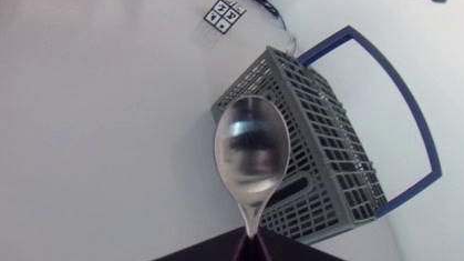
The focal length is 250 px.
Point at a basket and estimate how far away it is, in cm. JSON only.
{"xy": [327, 200], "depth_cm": 22.7}
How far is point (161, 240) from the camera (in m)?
0.206
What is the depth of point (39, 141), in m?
0.158
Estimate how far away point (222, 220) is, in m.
0.265
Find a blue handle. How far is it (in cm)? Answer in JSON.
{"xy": [347, 33], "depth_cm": 27.2}
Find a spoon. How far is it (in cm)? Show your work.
Position in the image: (250, 148)
Edges: (217, 167), (286, 167)
Size in the image = 286 − 217 = 69 px
Real size ≈ 2.6 cm
Depth = focal length × real size ÷ size in the image = 250 × 2.6 ÷ 69 = 9.4 cm
